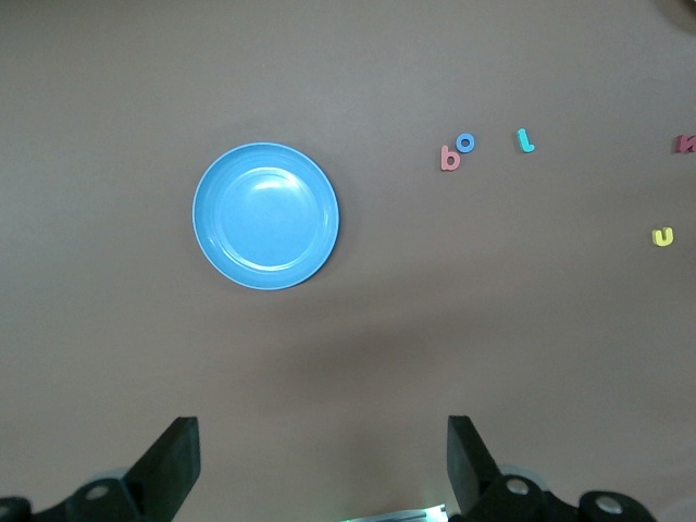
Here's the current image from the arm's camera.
### Does the width of the blue plate seen at 264,200 exceed 0.3 m? Yes or no?
no

### Give me the depth of the blue plate seen at 264,200. Measure in metres. Use a full sentence.
The blue plate seen at 264,200 is at a depth of 0.58 m.

